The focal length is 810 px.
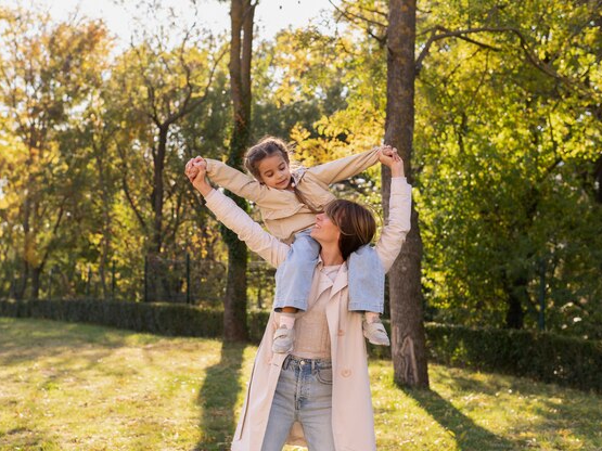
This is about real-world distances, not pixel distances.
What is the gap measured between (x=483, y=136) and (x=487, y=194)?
1969 mm

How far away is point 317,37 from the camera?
12.3 m

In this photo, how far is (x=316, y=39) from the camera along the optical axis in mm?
12334

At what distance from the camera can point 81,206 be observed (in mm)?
35738

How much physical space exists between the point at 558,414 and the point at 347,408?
655 centimetres

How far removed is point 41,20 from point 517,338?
24.5 metres

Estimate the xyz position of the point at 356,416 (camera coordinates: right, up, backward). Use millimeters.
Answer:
(243, -842, -3591)

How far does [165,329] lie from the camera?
71.2 feet

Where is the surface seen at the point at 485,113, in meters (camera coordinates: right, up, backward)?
(3.65, 2.22, -16.21)

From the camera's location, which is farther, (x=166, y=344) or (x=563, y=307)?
(x=166, y=344)

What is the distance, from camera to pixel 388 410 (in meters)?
9.45

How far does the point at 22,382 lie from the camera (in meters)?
11.6

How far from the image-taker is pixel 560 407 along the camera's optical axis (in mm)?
9941

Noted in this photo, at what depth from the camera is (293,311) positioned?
356 cm

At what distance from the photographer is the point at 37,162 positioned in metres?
32.7

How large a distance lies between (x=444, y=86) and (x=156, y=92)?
17.3 m

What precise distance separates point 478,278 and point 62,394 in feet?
25.8

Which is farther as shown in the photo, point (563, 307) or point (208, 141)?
point (208, 141)

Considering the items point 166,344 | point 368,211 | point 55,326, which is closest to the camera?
point 368,211

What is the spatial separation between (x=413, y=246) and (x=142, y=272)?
17.7m

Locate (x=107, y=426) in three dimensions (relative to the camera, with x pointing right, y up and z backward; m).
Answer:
(-1.97, -2.05, -8.27)

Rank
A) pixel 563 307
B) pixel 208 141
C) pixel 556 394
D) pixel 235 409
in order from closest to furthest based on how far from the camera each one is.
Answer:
pixel 235 409 → pixel 556 394 → pixel 563 307 → pixel 208 141

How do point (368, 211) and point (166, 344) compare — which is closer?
point (368, 211)
